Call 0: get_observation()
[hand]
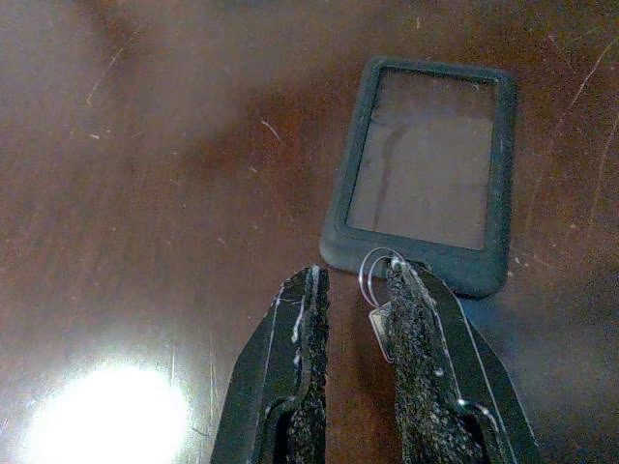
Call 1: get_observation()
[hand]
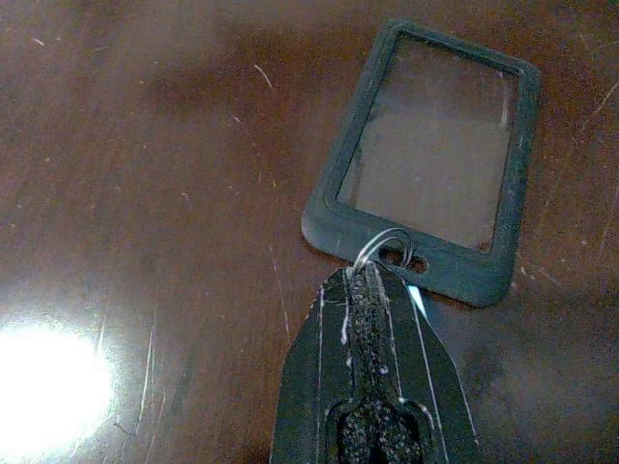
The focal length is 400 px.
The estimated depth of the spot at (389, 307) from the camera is 8.5 cm.
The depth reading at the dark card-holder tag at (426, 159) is 13.5 cm.
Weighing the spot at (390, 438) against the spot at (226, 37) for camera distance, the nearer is the spot at (390, 438).
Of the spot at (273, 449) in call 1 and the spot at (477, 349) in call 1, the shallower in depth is the spot at (273, 449) in call 1.
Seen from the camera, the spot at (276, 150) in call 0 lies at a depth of 16.4 cm.
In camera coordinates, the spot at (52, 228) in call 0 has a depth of 15.5 cm.
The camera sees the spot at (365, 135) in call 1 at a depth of 13.7 cm.
